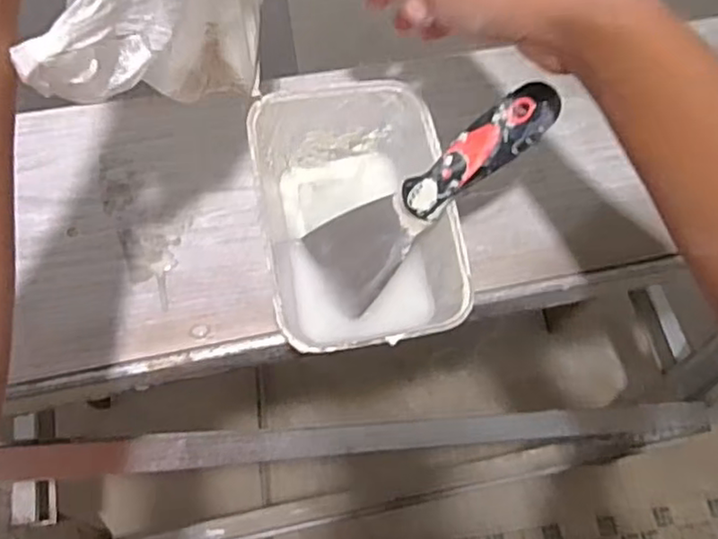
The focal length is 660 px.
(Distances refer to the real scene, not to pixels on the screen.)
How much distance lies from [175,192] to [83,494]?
1131 millimetres

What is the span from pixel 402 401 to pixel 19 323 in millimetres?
1160

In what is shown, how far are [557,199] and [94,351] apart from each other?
13.81 inches

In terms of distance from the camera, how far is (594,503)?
4.804 ft

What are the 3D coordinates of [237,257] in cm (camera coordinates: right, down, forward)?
(-8.6, -0.9, 46.5)

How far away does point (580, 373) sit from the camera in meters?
1.57

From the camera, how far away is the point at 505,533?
142.3 cm

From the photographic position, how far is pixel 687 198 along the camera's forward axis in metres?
0.29

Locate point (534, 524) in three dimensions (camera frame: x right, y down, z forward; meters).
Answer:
(0.382, 0.554, 1.432)

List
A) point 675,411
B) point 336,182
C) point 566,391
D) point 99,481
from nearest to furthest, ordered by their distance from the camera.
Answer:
1. point 336,182
2. point 675,411
3. point 99,481
4. point 566,391

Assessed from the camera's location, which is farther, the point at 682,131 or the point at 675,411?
the point at 675,411

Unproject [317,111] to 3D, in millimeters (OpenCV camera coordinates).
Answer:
(-28, -107, 448)

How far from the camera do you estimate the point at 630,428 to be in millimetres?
1053

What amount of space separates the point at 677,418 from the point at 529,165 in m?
0.73

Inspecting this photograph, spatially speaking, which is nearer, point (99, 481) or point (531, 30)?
point (531, 30)

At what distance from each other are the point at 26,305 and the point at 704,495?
149.1cm

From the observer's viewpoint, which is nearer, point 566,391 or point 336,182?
point 336,182

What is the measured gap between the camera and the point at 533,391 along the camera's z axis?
1.57 m

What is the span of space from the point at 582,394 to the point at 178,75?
1.42 meters

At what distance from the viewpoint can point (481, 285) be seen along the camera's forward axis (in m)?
0.48

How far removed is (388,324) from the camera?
44.0cm

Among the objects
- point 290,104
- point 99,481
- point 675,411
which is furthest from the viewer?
point 99,481

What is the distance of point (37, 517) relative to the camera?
881mm
